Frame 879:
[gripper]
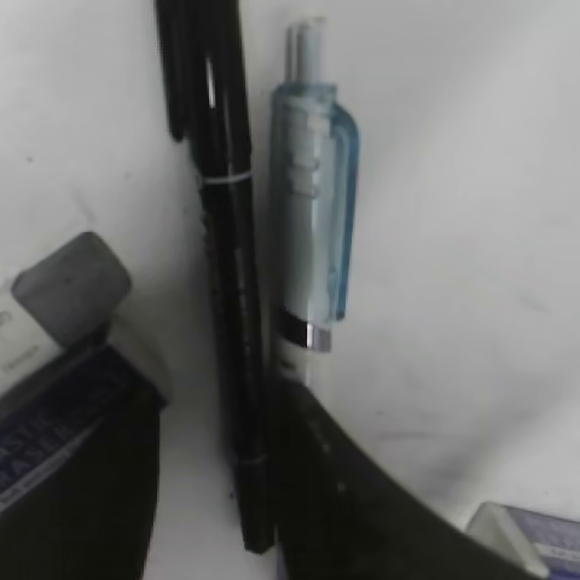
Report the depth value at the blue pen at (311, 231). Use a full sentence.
The blue pen at (311, 231) is at a depth of 4.4 inches.

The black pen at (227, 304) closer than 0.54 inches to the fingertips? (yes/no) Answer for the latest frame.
no

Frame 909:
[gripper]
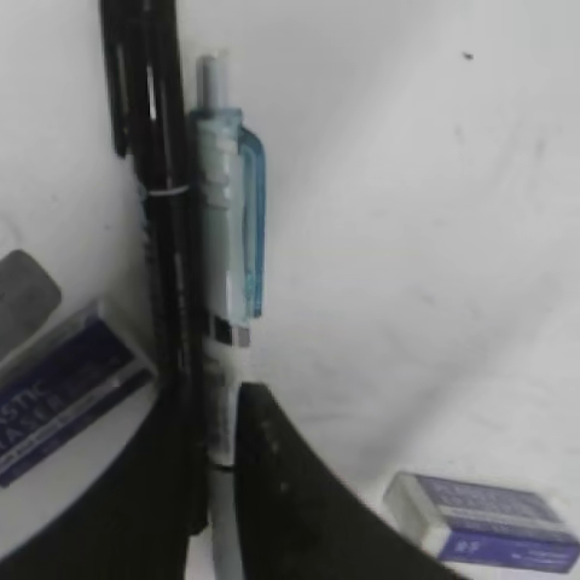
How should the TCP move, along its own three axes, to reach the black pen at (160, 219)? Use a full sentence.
In gripper coordinates, the offset from the fingertips to the black pen at (160, 219) is 0.4 inches left, 1.7 inches up and 0.5 inches forward.

